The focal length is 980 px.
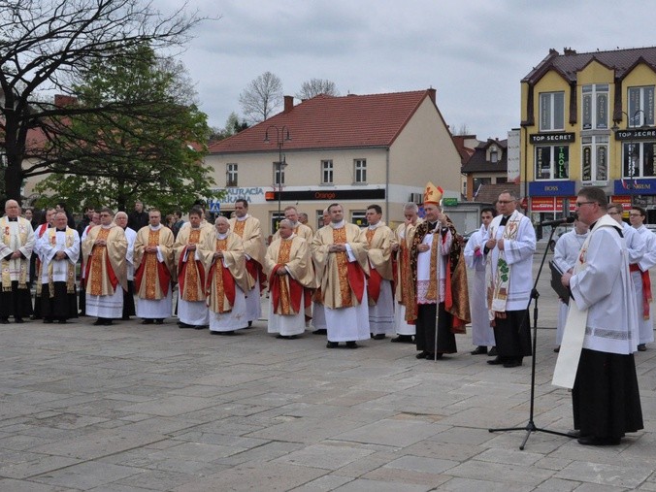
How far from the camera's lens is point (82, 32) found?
94.5 ft

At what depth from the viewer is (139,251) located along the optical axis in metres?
16.2

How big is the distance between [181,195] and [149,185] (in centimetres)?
1042

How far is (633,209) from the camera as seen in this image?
13609 millimetres

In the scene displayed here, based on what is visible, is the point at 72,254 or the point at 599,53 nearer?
the point at 72,254

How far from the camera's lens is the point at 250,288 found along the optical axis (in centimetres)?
1504

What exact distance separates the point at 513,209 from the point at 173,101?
2055 centimetres

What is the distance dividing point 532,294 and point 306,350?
18.3ft

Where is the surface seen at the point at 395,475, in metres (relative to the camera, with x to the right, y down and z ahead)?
(0.42, 1.44, 6.12)

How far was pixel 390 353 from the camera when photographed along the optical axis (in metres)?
12.3

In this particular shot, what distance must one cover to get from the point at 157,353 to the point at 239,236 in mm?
3372

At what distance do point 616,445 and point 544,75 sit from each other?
50522 mm

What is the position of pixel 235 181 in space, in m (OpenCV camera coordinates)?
(-5.66, -3.91, 59.50)

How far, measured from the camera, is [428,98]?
58190 millimetres

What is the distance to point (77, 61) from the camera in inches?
1144

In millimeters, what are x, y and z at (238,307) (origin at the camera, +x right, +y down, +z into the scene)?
(-1349, 919, 14649)

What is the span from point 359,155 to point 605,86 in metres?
14.0

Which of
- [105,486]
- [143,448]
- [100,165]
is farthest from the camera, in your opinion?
[100,165]

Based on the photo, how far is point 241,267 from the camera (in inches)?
579

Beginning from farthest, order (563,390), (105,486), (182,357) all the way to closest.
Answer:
(182,357)
(563,390)
(105,486)

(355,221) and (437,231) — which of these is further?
(355,221)

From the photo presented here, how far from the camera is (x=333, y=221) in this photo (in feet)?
45.3

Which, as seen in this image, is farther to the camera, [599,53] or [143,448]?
[599,53]
